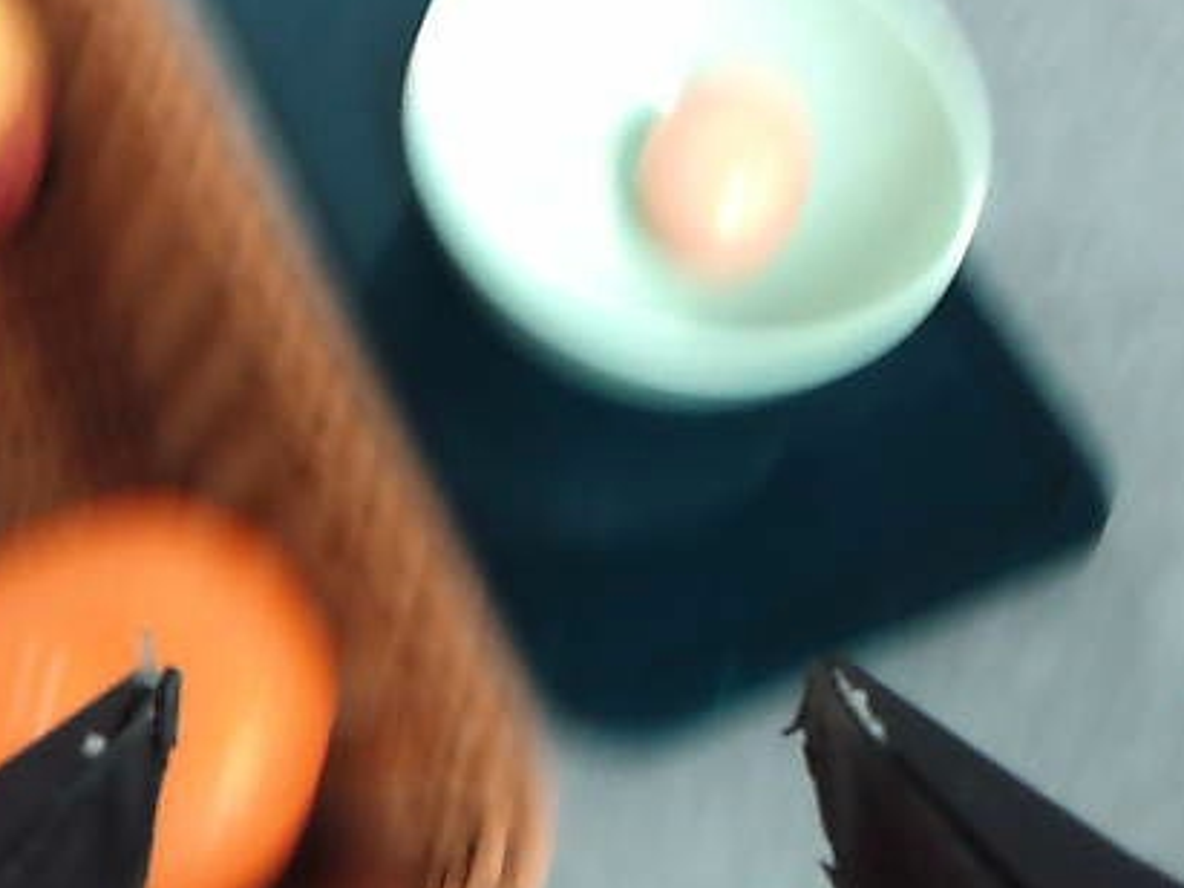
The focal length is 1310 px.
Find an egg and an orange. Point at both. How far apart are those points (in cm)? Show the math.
Egg: pixel (727, 165), depth ≈ 35.6 cm
Orange: pixel (41, 627), depth ≈ 22.6 cm
Gap across the image ≈ 17.3 cm
Depth gap = 35.6 − 22.6 = 13.0 cm
Straight-line distance = √(gap across the image² + depth gap²) = √(17.3² + 13.0²) = 21.6 cm
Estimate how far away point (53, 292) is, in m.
0.316
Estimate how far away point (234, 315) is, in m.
0.270
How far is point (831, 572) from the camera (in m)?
0.326
